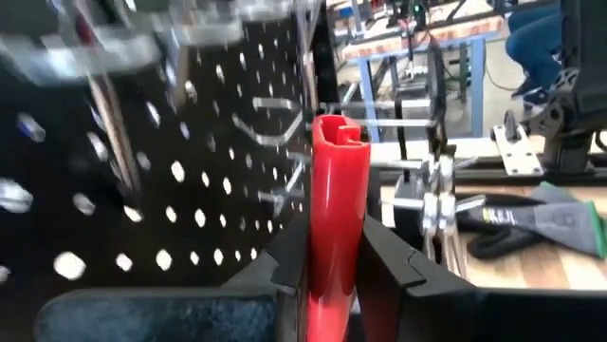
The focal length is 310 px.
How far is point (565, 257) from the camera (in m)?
0.39
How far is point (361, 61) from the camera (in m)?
1.75
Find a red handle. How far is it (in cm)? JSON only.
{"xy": [340, 152], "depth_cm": 7.5}
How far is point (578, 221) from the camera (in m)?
0.40
